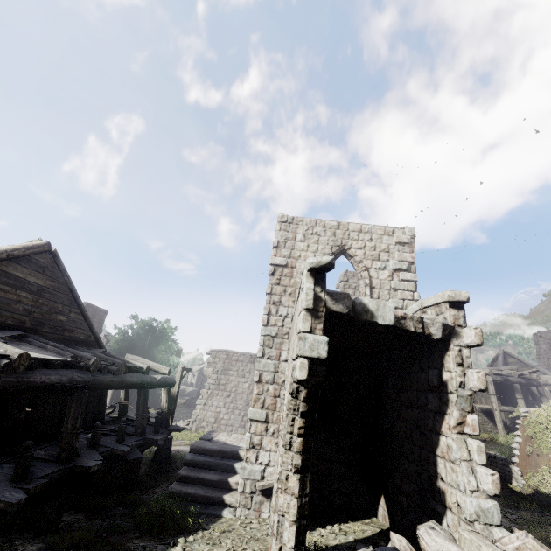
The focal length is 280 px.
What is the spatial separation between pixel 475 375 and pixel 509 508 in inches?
317

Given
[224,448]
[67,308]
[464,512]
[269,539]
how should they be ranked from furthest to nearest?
[224,448]
[67,308]
[269,539]
[464,512]

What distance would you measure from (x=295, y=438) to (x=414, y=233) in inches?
404

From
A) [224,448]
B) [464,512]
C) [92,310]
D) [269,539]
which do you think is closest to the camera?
[464,512]

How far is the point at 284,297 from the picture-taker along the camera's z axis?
36.7 ft

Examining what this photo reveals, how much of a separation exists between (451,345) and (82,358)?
9.78 meters

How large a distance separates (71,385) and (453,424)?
9238 millimetres

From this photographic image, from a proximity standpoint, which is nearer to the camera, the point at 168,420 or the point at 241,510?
the point at 241,510

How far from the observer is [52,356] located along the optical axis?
294 inches

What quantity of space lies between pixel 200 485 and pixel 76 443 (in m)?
4.56

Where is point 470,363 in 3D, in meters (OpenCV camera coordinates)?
(3.98, 1.79, 5.69)

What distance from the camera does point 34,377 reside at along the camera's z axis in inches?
257

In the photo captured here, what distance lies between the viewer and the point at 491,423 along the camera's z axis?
22.8 metres

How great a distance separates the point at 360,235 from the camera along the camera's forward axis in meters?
12.1

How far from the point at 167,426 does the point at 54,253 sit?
30.6 ft

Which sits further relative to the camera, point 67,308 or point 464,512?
point 67,308

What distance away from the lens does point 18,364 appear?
20.4 feet

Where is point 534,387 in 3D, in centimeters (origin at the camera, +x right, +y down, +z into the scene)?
(2115, 908, 2271)

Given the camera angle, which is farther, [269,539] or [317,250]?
[317,250]

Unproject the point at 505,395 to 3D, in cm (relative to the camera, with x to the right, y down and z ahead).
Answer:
(1988, 1040, 2412)

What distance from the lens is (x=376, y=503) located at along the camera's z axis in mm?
8732

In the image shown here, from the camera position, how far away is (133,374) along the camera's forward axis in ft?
36.2

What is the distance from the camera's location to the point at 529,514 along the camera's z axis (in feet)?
26.1
